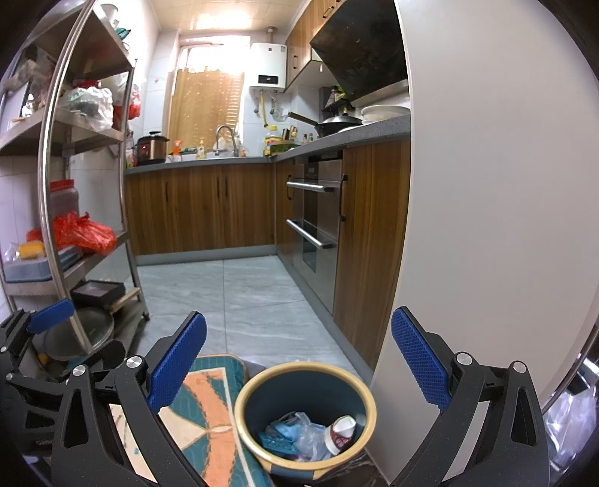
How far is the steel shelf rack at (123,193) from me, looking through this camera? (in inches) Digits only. 29.8
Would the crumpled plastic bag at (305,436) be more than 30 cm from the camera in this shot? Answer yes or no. yes
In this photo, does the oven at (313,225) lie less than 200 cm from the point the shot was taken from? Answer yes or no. yes
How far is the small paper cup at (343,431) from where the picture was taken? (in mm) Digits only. 358
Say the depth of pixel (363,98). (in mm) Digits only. 1286
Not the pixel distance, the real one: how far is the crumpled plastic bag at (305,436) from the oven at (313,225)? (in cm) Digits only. 82.0
